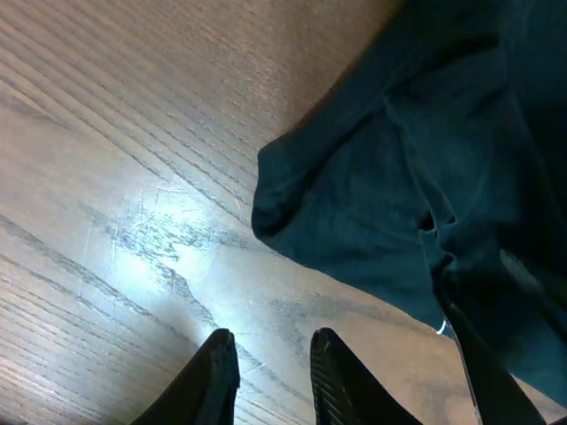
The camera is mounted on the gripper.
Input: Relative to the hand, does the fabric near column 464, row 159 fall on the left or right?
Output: Right.
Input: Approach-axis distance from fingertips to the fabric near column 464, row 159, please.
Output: 0.122 m.
